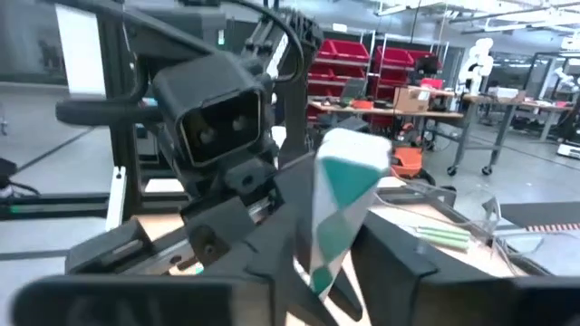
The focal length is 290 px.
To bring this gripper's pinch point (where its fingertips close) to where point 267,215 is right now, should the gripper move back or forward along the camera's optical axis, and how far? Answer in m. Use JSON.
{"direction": "forward", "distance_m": 0.070}

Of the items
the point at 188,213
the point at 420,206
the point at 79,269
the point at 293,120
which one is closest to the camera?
the point at 79,269

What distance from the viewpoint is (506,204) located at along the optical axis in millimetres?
2923

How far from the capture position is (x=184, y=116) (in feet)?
0.459

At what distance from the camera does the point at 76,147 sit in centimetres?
340.6

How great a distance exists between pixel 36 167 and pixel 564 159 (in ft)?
22.287

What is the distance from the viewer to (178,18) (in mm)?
184

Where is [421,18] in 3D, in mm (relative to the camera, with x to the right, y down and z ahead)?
(2167, -2428, 4848)

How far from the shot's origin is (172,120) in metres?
0.142

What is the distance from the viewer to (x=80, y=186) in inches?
100.80

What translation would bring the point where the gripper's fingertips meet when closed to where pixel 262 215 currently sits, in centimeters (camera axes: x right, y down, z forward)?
(-2.8, 1.2, 6.8)

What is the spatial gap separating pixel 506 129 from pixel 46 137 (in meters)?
5.727

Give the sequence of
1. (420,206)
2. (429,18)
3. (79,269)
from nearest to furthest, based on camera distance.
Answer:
(79,269), (420,206), (429,18)

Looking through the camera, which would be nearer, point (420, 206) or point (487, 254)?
point (487, 254)

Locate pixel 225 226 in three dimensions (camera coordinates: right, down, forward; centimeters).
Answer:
(-3.3, 3.1, 14.6)

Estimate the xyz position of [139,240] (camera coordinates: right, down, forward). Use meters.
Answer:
(-0.074, 0.037, 0.142)

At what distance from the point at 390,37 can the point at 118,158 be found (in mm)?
5289

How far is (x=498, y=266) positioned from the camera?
21.49 inches

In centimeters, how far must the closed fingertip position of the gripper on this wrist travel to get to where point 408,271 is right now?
5.0

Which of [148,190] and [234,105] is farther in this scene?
[148,190]

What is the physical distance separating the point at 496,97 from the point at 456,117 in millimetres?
443

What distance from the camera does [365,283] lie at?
8.6 centimetres

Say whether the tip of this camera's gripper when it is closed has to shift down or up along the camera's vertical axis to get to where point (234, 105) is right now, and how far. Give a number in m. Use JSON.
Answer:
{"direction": "up", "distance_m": 0.049}

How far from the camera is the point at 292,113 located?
0.539 meters

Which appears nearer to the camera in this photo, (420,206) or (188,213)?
(188,213)

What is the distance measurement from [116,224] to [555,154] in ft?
20.157
